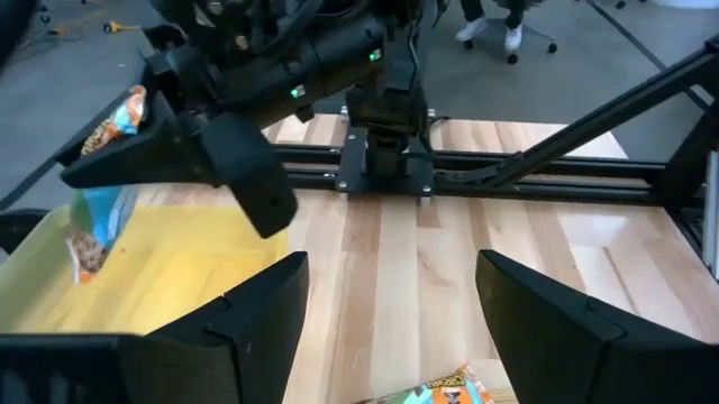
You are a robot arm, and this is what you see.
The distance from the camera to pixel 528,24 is 311.6 centimetres.
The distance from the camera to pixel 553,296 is 7.4 centimetres.
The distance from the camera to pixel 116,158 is 19.8 centimetres.
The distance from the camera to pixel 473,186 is 47.3 centimetres.
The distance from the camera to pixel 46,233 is 36.9 centimetres.
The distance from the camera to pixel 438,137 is 57.6 centimetres.
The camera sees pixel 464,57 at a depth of 264.9 centimetres.
